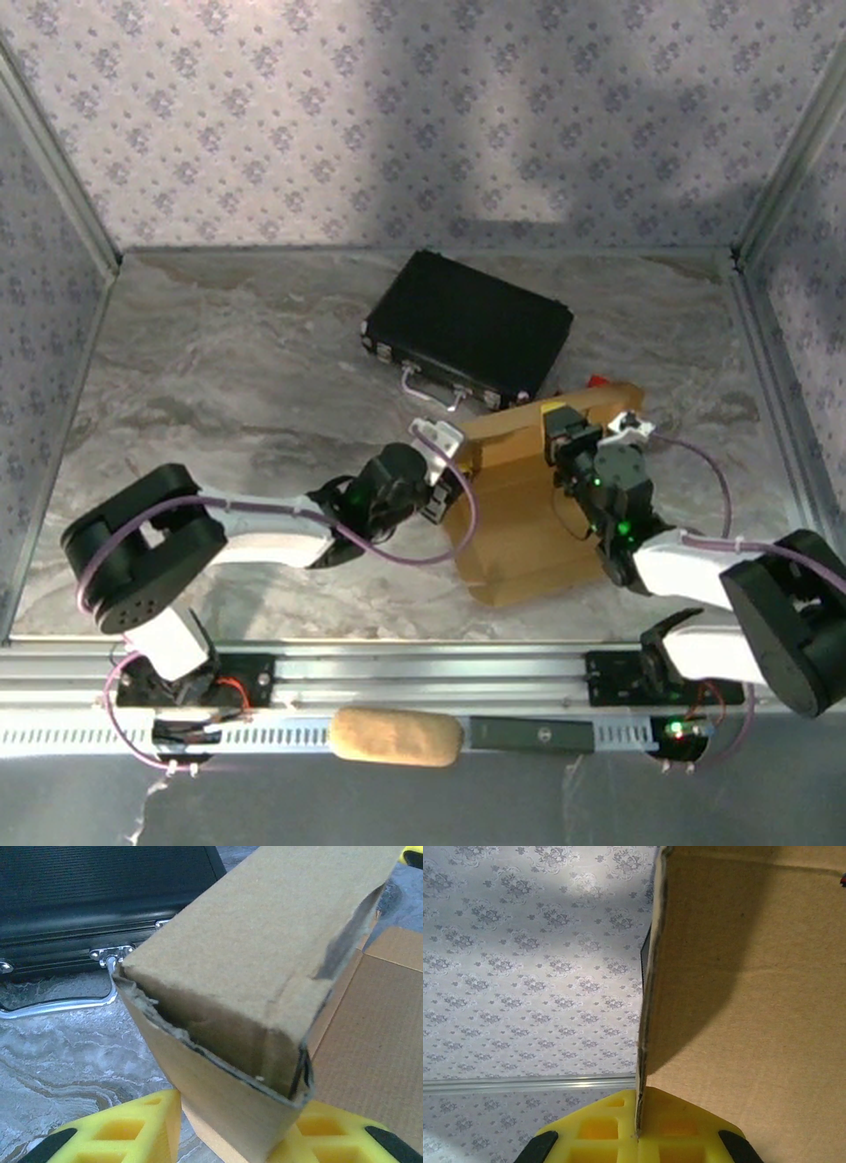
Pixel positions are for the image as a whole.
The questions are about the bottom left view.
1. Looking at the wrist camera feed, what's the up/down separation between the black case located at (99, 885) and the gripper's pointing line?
0.069 m up
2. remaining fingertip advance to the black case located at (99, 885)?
0.150 m
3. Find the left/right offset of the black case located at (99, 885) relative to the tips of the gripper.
0.092 m to the left
